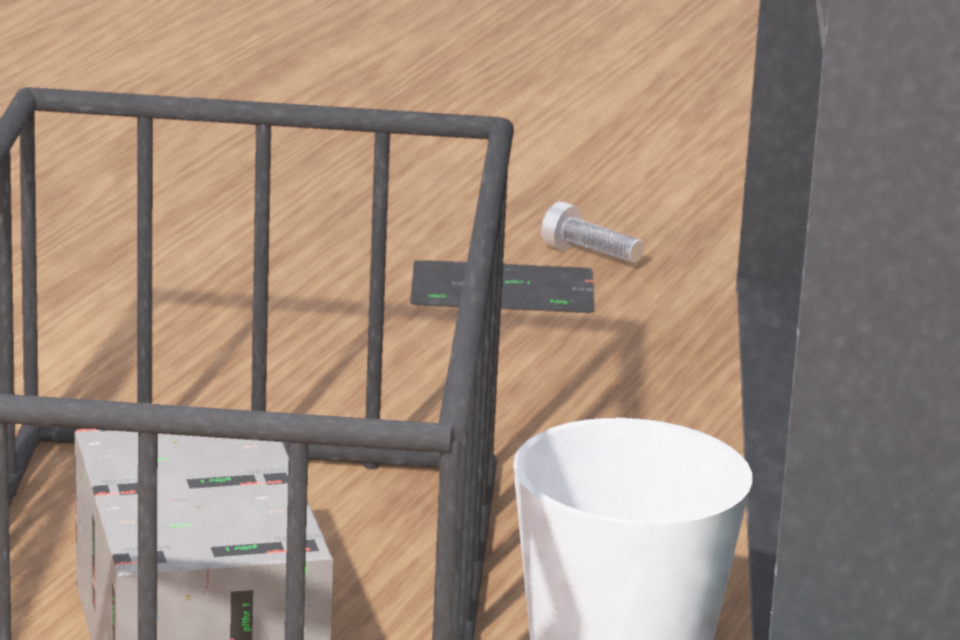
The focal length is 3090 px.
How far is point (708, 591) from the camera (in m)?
1.07
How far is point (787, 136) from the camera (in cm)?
143.7
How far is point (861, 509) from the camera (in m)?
1.02
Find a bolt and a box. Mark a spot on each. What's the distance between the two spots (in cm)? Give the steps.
Bolt: at (574, 230), depth ~ 149.6 cm
Box: at (197, 539), depth ~ 107.1 cm
Gap in the image plane ~ 18.7 cm
Depth gap = 149.6 - 107.1 = 42.5 cm
Distance = sqrt(gap in the image plane**2 + depth gap**2) = sqrt(18.7**2 + 42.5**2) = 46.4 cm
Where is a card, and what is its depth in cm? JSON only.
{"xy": [516, 286], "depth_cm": 146.2}
